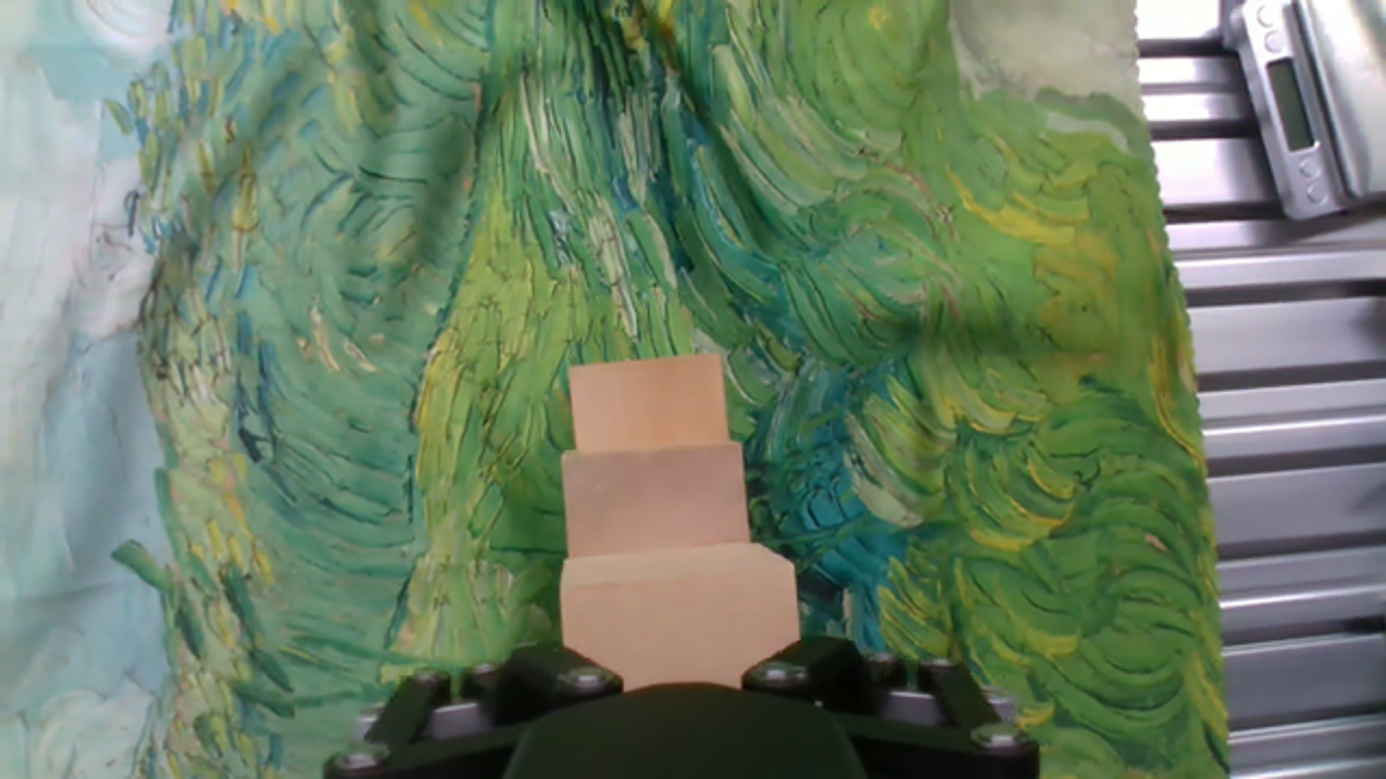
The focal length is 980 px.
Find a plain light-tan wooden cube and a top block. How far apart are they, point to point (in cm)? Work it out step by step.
Plain light-tan wooden cube: pixel (657, 498), depth: about 30.1 cm
Top block: pixel (646, 401), depth: about 36.1 cm
Difference in the image plane: about 2.9 cm
Depth difference = 36.1 - 30.1 = 6.0 cm
Total distance = sqrt(difference in the image plane^2 + depth difference^2) = sqrt(2.9^2 + 6.0^2) = 6.7 cm
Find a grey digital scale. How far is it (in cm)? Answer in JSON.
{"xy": [1306, 44], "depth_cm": 44.6}
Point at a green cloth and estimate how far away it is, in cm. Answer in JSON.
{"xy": [492, 191], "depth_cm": 41.6}
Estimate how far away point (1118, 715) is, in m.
0.44
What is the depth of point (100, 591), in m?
0.39
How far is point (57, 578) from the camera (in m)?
0.39
